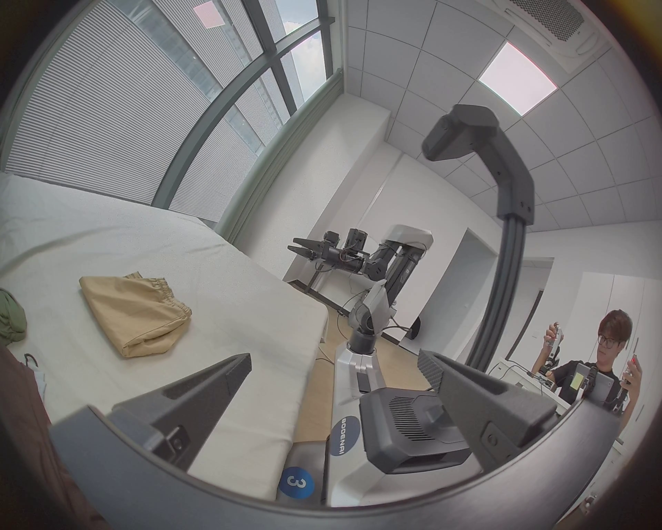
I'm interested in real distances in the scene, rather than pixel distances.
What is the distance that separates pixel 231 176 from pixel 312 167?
39.08 inches

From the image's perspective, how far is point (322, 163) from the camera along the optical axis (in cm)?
209.0

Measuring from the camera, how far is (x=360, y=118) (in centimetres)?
204.7

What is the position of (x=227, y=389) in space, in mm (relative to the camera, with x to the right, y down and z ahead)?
(-48, 57, 65)

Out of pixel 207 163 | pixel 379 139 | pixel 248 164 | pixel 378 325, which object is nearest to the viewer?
pixel 378 325

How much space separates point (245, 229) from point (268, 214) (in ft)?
1.152

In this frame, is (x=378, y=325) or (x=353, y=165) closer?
(x=378, y=325)

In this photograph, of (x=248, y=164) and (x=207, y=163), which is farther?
(x=248, y=164)

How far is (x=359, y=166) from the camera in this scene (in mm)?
2407

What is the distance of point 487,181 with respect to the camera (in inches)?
80.20

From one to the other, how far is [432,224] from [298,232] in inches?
86.63

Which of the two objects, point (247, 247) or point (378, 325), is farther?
point (247, 247)

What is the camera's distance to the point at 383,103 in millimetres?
1946

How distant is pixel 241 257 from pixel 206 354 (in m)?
0.964

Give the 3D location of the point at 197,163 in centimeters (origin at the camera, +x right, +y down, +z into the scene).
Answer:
(-110.2, -83.9, 113.3)

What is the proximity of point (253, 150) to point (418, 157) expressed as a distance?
263.7cm

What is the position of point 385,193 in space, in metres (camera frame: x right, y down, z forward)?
(0.897, -1.189, 2.758)

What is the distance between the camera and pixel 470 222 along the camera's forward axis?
8.795 ft

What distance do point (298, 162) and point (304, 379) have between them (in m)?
2.331

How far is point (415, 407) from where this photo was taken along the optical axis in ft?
0.797

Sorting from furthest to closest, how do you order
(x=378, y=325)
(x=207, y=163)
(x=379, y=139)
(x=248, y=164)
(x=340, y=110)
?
(x=379, y=139) > (x=340, y=110) > (x=248, y=164) > (x=207, y=163) > (x=378, y=325)

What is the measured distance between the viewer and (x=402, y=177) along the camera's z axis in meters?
2.735

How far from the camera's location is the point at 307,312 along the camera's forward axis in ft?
3.378
